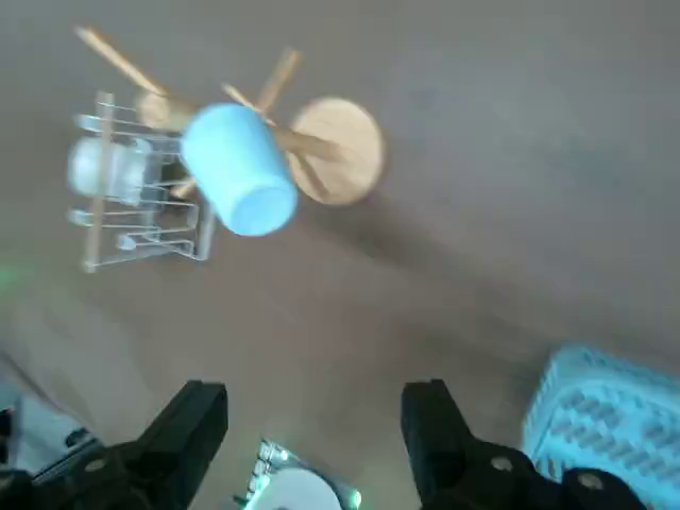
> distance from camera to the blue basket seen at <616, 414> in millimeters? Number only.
522
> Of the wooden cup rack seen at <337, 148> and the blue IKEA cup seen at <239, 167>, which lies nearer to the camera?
blue IKEA cup
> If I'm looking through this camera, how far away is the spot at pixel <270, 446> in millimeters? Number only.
743
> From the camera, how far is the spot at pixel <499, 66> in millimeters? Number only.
511
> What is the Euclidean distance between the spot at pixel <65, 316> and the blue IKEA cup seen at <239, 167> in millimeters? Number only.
823
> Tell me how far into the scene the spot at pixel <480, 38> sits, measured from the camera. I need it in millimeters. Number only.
513
